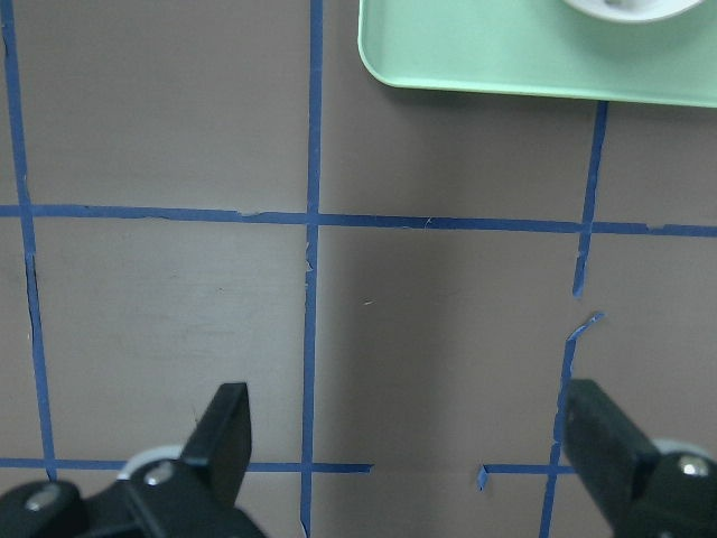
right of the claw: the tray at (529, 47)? yes
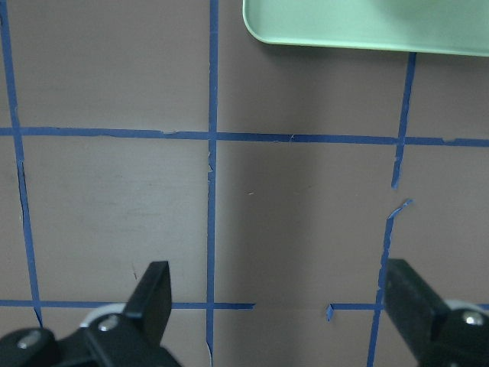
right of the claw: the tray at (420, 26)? yes
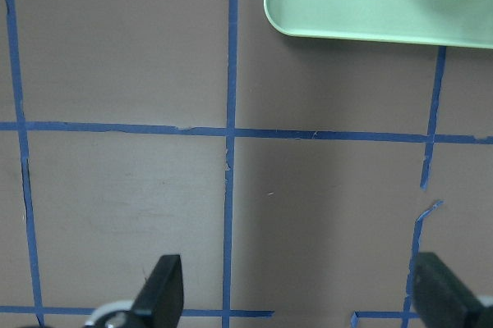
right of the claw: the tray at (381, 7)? yes
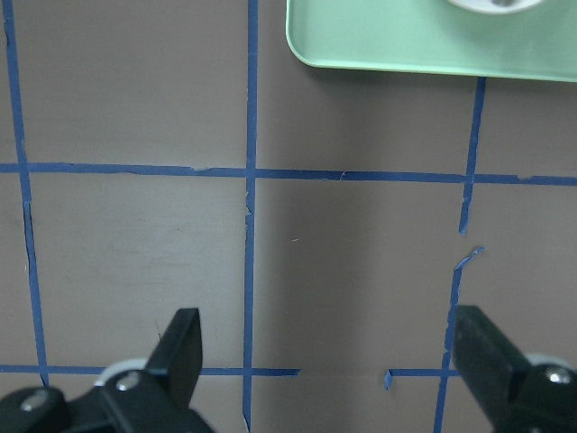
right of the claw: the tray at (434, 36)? yes
